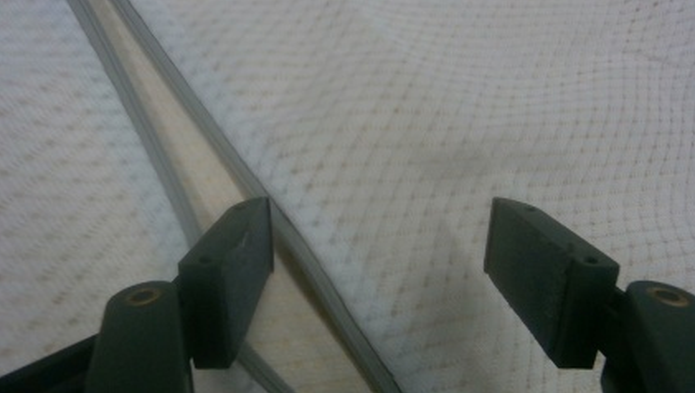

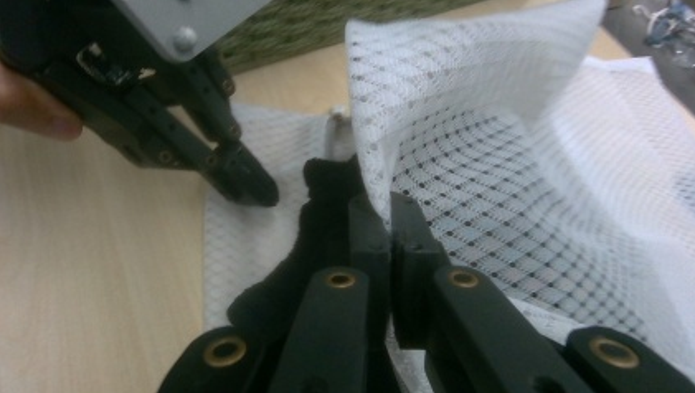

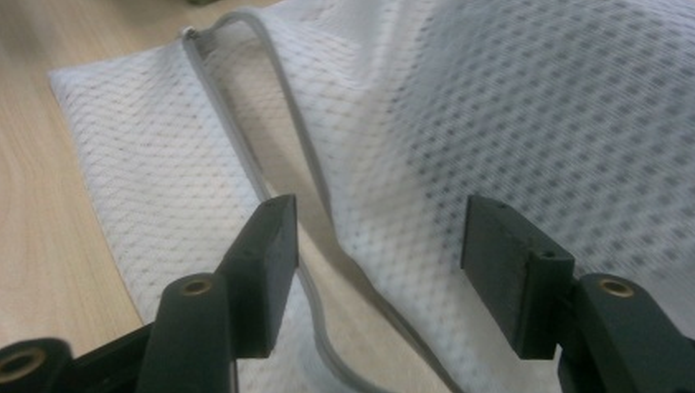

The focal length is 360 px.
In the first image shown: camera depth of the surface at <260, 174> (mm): 105
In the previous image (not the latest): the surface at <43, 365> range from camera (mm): 164
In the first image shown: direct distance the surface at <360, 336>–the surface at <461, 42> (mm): 139
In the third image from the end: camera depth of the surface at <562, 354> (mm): 67
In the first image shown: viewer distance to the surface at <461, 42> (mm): 165
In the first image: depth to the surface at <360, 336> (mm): 91
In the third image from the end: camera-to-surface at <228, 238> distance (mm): 71
